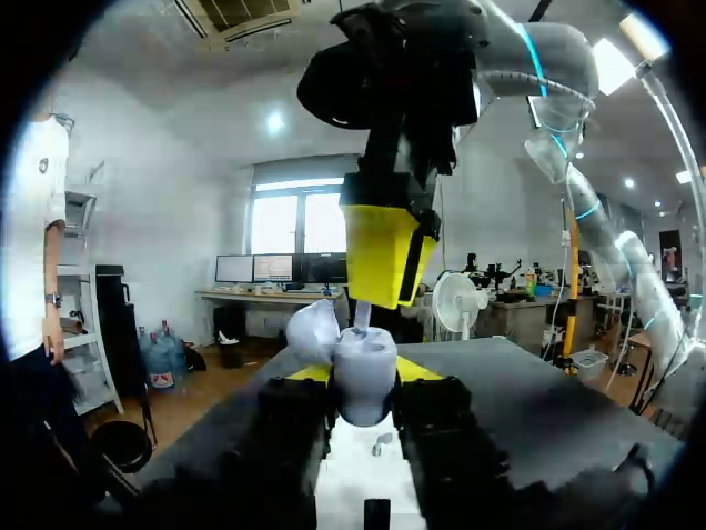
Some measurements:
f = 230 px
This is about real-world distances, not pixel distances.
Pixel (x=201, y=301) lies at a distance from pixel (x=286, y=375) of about 9 feet.
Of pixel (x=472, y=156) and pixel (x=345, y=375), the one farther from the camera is pixel (x=472, y=156).
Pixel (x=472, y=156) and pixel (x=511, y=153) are 2 feet apart.
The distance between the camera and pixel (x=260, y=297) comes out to 7 feet.
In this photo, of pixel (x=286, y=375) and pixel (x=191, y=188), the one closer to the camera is pixel (x=286, y=375).
